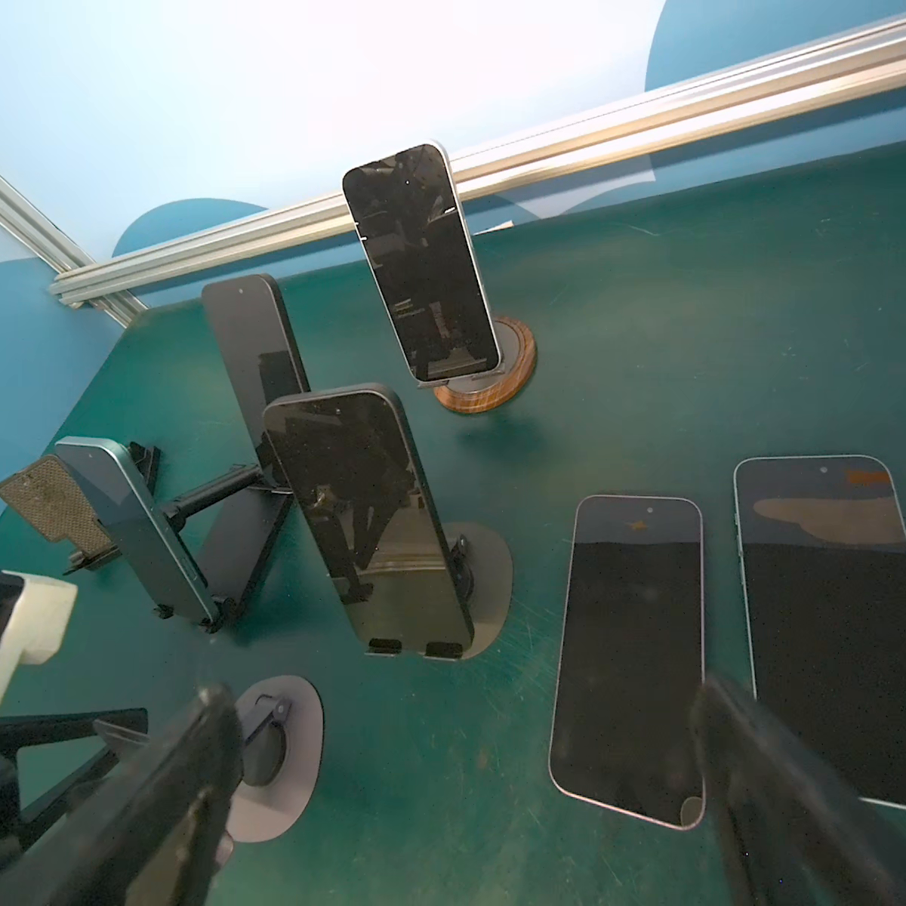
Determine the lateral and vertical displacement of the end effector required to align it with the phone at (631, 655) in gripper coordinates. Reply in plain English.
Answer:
You'd move 9.4 centimetres to the right and 13.6 centimetres down.
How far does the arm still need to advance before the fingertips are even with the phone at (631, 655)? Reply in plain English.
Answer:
The phone at (631, 655): 12.2 centimetres.
